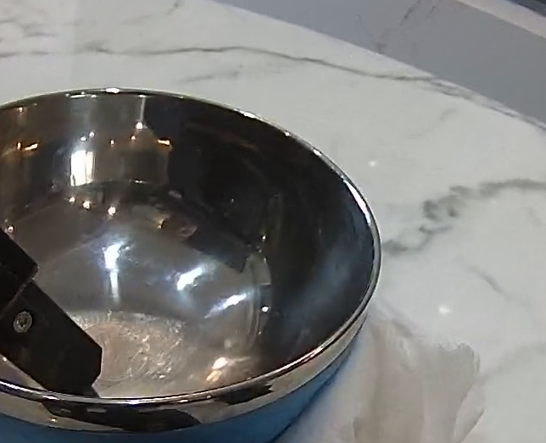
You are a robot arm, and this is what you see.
Tell me the distance between the camera and pixel (201, 263). Round it.
Answer:
19 cm.
Say the depth of pixel (472, 256). Round it.
Answer:
30 cm.
What depth does the camera see pixel (170, 81) at? Round it.
Answer:
40 cm.
distance from pixel (401, 259) to pixel (79, 74)? Round it.
Answer:
23 cm.
Next, the distance between pixel (456, 384) and pixel (472, 256). Round it.
Answer:
16 cm.
Please tell me whether pixel (79, 74) or pixel (456, 384) is farther from the camera.
Answer:
Pixel (79, 74).
More than 30 cm between the camera and pixel (23, 45)?
Answer:
Yes.
